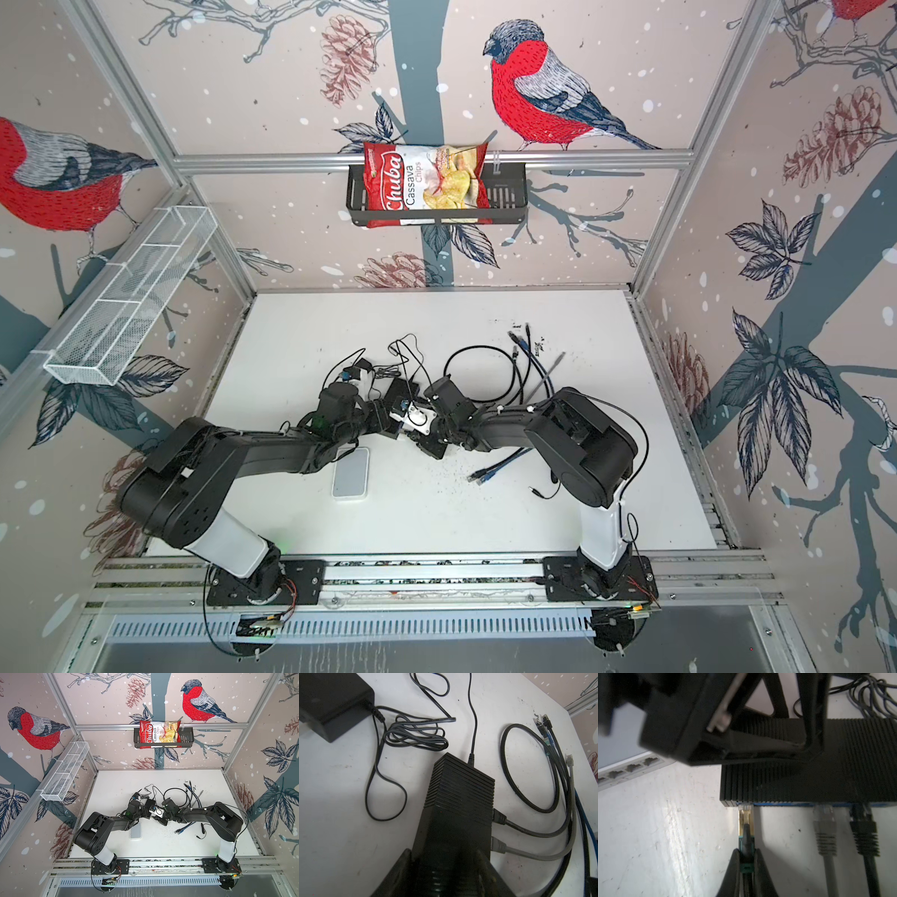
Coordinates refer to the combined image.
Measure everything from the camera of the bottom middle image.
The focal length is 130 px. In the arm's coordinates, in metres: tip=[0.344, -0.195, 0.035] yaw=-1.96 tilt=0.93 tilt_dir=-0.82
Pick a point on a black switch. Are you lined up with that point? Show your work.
Black switch: at (459, 789)
Where the gripper would land if it went straight down: (441, 855)
Offset right in the image: about 0.014 m
Offset up in the image: about 0.048 m
Image right, in the arm's axes = (cos(yaw), sin(yaw)) = (cos(-1.96), sin(-1.96)) = (-0.379, -0.925)
Image up, in the arm's axes = (-sin(yaw), cos(yaw)) = (0.925, -0.379)
Move = offset right * image right + offset up * image up = 0.014 * (-0.379, -0.925) + 0.048 * (0.925, -0.379) = (0.039, -0.031) m
Goal = tip + move = (0.344, -0.195) + (0.039, -0.031) = (0.383, -0.226) m
Distance to move = sqrt(0.039^2 + (-0.031)^2) = 0.050 m
Lined up (within 0.02 m)? 0.050 >= 0.02, so no
